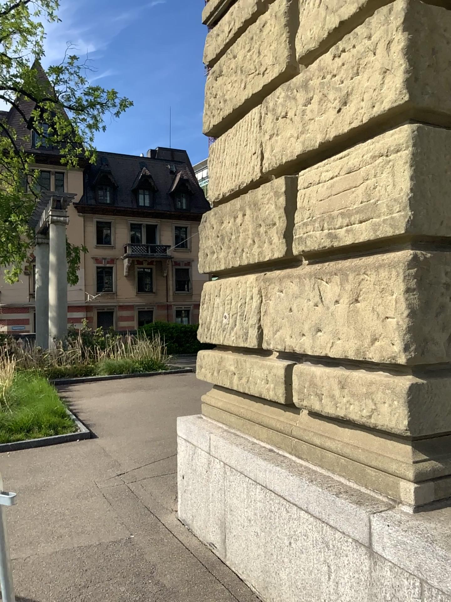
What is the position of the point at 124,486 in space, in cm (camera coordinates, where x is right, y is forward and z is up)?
(-87, 434, -166)

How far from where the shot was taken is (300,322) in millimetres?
2518

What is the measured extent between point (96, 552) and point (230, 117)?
2992 millimetres

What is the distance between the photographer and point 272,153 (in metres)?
2.81

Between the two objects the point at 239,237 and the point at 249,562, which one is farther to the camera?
the point at 239,237

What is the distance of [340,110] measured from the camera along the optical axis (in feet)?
7.48

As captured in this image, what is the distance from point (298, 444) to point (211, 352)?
108 centimetres

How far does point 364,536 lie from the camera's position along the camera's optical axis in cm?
192

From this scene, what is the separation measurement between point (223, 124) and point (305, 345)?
1862mm

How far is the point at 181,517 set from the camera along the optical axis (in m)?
3.57

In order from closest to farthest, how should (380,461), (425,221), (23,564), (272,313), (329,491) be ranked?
(425,221)
(380,461)
(329,491)
(272,313)
(23,564)

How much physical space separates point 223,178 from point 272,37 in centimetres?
94

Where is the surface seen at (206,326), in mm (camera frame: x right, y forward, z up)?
(-124, 3498, -226)

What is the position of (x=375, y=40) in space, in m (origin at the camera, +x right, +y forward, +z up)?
(0.63, 2.10, 1.06)

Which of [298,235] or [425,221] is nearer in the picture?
[425,221]

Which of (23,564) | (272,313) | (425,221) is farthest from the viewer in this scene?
(23,564)

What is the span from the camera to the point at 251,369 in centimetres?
298

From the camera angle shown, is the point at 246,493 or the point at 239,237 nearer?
the point at 246,493

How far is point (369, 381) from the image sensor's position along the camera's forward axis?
6.90 ft

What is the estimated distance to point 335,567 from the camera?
6.74 feet

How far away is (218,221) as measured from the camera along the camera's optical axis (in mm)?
3396

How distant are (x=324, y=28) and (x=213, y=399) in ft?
7.60

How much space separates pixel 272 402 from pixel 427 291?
4.03ft
